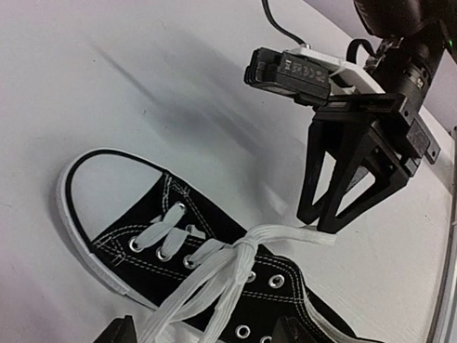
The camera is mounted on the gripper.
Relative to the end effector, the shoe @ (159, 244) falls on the left.
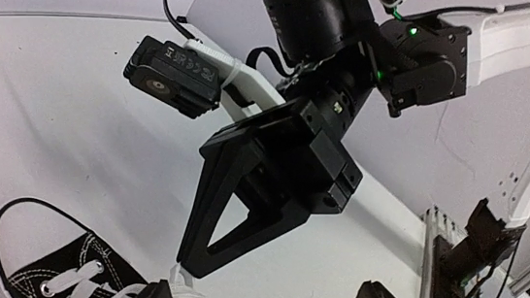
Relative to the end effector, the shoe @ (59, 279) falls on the left.
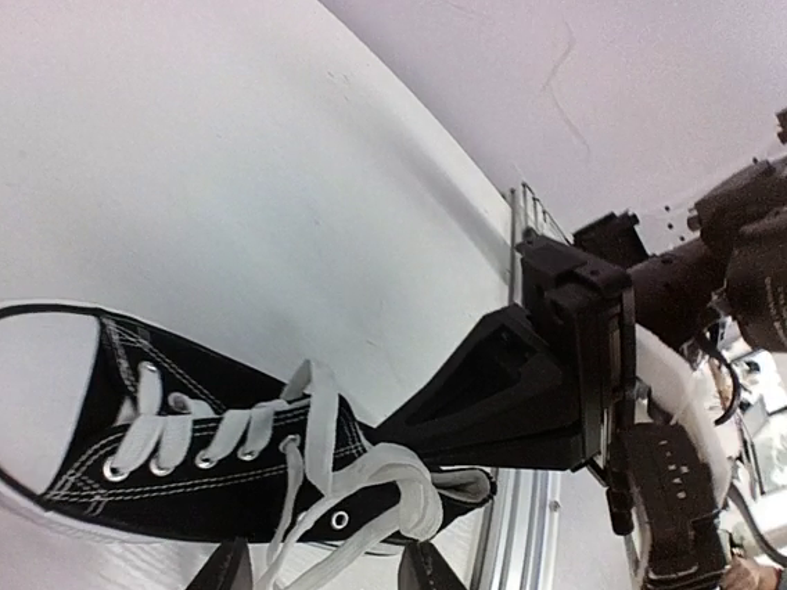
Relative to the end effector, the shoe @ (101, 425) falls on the left.
